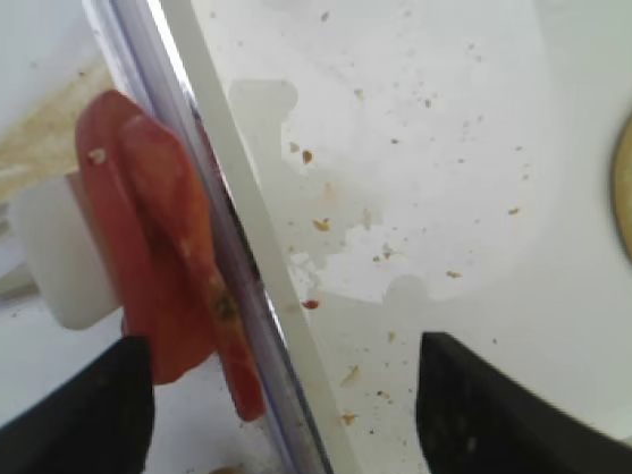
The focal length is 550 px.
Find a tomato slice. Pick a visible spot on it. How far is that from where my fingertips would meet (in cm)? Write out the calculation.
Where the fingertips would meet: at (287, 374), depth ~ 12.1 cm
Tomato slice: at (146, 195), depth ~ 14.0 cm
Forward = object depth - fingertip depth = 14.0 - 12.1 = 1.9 cm
Right of the fingertips ~ -3.5 cm
Down from the fingertips ~ -4.1 cm
Distance = sqrt(forward**2 + right**2 + down**2) = sqrt(1.9**2 + (-3.5)**2 + (-4.1)**2) = 5.7 cm
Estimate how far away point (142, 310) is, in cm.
15.5
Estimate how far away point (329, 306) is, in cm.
20.5
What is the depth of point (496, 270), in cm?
20.6
